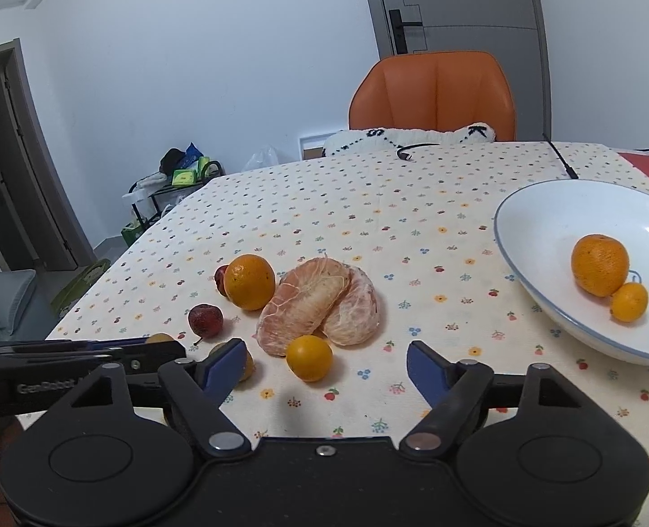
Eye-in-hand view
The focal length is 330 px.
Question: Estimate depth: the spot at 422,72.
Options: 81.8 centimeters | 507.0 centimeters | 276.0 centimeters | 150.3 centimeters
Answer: 81.8 centimeters

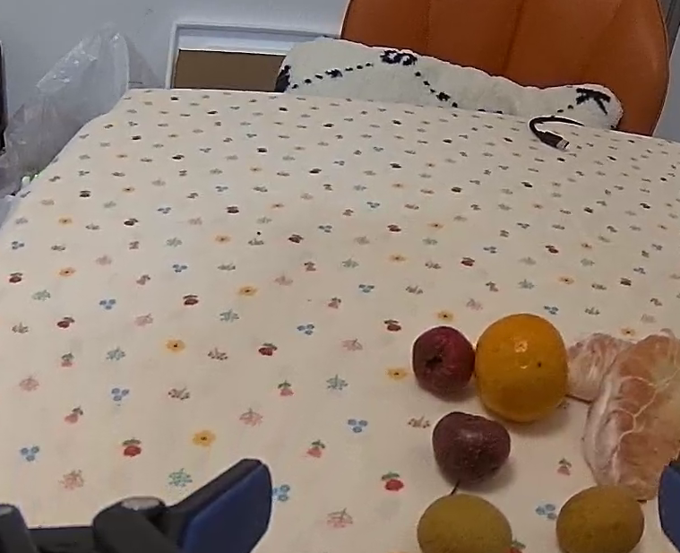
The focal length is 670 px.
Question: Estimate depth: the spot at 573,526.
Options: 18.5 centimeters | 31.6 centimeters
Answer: 18.5 centimeters

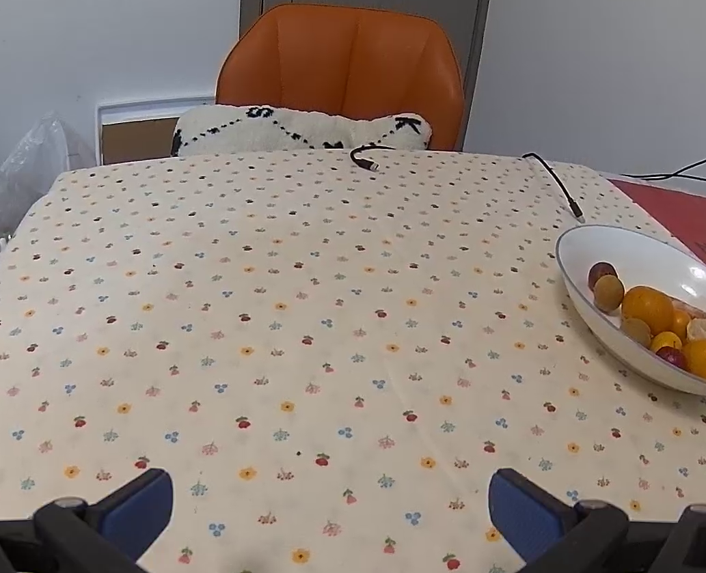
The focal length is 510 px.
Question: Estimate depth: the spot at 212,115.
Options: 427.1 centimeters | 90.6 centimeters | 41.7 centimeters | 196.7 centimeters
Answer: 90.6 centimeters

